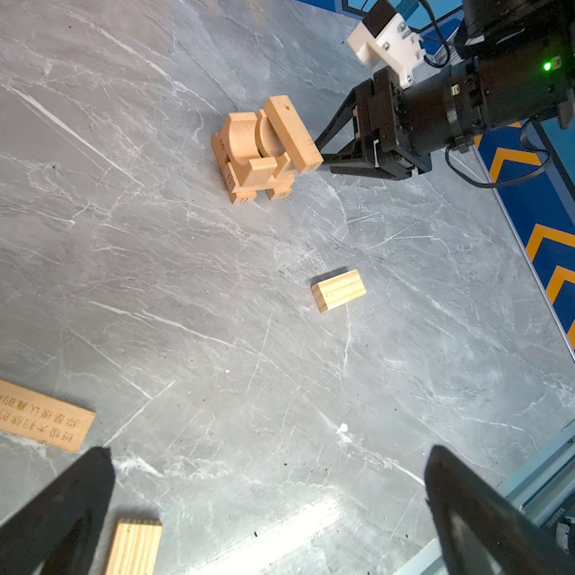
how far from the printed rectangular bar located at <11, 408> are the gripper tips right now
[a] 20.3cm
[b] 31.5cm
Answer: a
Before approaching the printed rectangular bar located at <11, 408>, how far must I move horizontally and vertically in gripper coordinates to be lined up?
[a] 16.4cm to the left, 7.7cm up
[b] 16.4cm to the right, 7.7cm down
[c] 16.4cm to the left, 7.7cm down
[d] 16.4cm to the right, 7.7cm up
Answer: c
